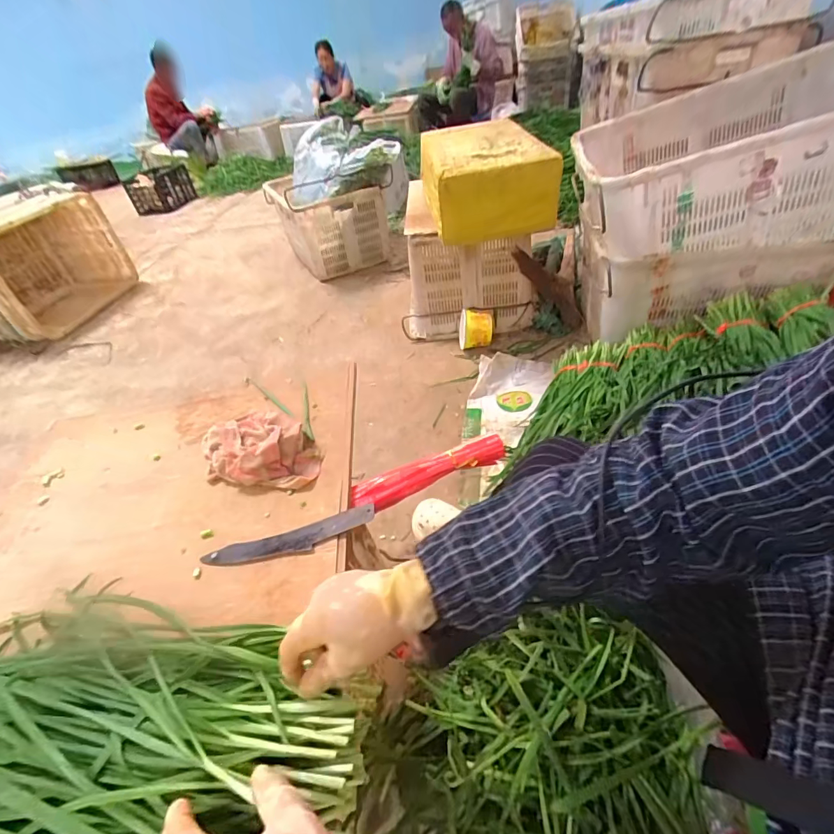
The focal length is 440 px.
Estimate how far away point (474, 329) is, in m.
1.426
